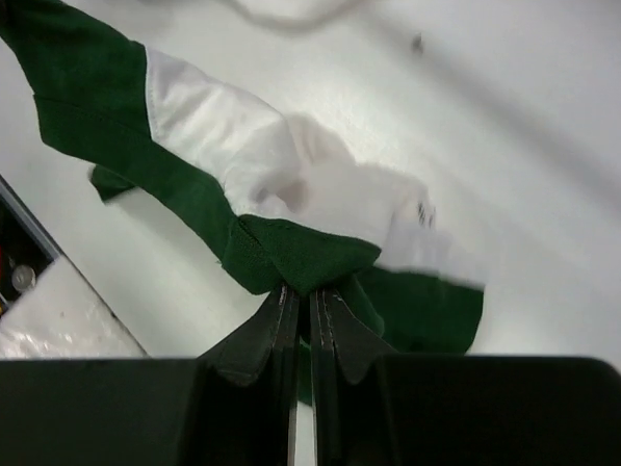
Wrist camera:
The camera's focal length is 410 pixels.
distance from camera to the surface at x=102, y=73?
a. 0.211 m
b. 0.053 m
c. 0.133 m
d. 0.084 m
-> a.
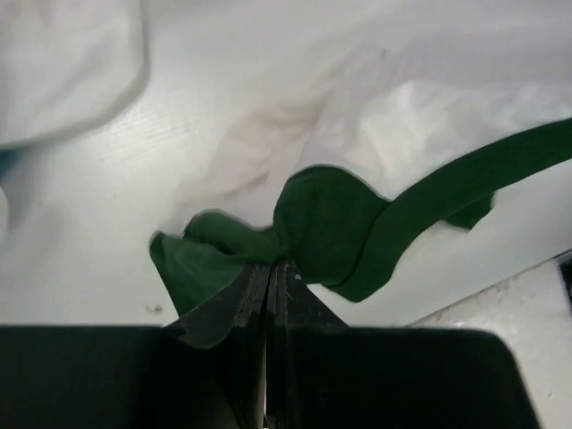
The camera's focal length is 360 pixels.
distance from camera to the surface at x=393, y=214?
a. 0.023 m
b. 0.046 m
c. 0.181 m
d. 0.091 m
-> c.
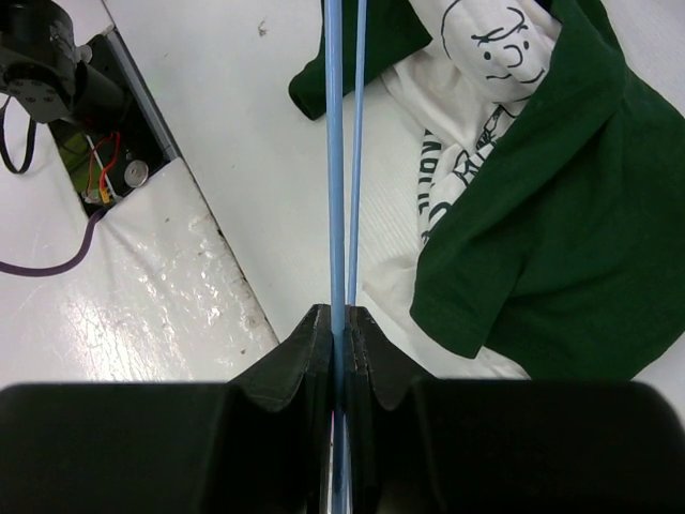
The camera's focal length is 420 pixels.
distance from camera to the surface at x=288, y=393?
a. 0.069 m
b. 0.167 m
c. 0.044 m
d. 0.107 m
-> a.
